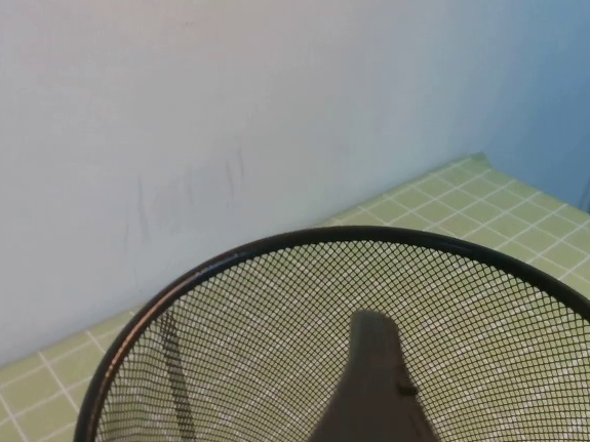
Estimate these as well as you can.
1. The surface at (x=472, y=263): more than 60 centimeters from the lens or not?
No.
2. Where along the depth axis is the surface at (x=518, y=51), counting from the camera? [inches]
34.8 inches.
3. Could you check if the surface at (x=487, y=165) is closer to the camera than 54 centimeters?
No.
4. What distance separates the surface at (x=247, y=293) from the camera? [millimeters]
That's 337 millimeters.
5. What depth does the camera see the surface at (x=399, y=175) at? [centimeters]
It's 86.7 centimeters away.
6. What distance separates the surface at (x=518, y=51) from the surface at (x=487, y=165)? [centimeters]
Just about 16.5 centimeters.
